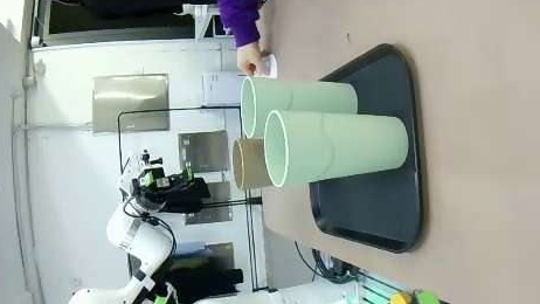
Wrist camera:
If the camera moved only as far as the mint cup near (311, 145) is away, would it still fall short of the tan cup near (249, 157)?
yes
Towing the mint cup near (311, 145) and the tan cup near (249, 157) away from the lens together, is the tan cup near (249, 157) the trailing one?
no
